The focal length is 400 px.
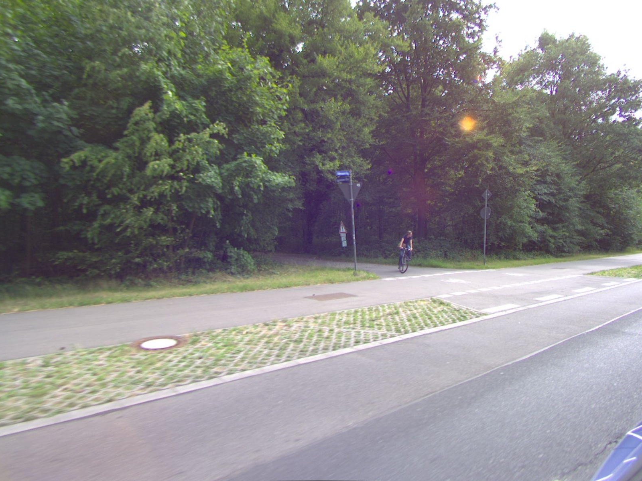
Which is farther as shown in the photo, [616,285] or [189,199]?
[616,285]

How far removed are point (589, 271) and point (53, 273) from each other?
20.0 m

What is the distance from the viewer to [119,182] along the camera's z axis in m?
9.33

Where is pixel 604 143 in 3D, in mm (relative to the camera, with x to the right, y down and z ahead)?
(23936, -7901, 33580)

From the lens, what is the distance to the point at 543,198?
27.2 meters

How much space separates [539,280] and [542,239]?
617 inches

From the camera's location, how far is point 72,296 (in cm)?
872

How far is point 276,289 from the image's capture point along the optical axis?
34.5 ft

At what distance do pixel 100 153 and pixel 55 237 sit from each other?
5456mm

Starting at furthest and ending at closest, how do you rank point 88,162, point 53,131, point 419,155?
point 419,155 > point 53,131 > point 88,162

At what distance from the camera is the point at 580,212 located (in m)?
33.6

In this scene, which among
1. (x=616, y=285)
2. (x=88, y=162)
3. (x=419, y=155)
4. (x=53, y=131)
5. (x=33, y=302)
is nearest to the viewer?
(x=33, y=302)

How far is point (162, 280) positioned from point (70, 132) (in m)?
4.05

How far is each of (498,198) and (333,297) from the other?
1749 cm

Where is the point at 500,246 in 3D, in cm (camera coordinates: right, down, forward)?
(1159, 36, 2576)

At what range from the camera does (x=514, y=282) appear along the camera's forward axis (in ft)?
42.0

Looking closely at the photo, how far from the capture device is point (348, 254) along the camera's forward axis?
79.3ft

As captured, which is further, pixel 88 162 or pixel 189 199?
pixel 189 199

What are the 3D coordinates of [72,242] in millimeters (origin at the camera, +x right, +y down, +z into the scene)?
(-7352, 59, 11761)

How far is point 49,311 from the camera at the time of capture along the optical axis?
7.27 m

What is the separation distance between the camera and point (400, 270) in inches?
645

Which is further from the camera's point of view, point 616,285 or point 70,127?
point 616,285

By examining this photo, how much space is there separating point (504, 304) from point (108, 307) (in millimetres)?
8441
